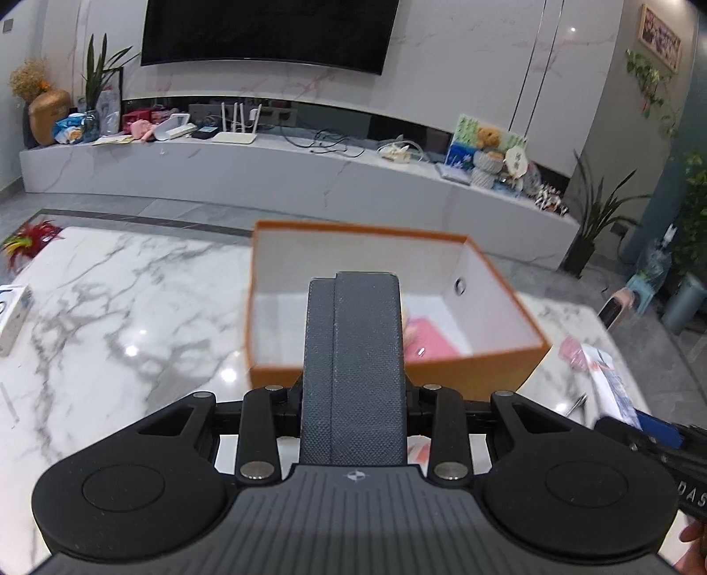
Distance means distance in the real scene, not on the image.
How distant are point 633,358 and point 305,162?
73.77 inches

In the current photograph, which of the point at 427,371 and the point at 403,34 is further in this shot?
the point at 403,34

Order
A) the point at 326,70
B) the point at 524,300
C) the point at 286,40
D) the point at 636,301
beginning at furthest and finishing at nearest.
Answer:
the point at 636,301
the point at 326,70
the point at 286,40
the point at 524,300

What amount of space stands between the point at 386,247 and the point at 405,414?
1.157ft

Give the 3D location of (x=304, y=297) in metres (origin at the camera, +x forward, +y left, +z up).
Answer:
(0.451, 0.070, -0.002)

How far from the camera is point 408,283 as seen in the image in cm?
48.2

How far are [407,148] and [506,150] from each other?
0.524 meters

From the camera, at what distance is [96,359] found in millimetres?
300

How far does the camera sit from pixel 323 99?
1358 millimetres

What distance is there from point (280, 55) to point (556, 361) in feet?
4.858

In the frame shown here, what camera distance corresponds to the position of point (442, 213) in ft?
4.766

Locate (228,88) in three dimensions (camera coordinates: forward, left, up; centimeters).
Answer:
(129.7, 61.9, 101.2)

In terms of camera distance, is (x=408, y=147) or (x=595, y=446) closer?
(x=595, y=446)

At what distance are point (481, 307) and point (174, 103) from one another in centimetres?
178.0

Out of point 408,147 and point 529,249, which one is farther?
point 529,249

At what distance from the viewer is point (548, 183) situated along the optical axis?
1.553 meters

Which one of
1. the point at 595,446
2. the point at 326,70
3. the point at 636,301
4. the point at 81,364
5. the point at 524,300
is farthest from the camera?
the point at 636,301

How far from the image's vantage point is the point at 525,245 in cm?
153.3

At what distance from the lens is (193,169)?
131.2 centimetres

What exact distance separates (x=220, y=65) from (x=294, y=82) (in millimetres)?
392

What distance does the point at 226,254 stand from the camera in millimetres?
501

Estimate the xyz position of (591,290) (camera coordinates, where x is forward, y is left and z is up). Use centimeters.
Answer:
(156.6, -137.6, 3.1)

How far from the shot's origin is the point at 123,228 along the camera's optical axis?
1.186 meters
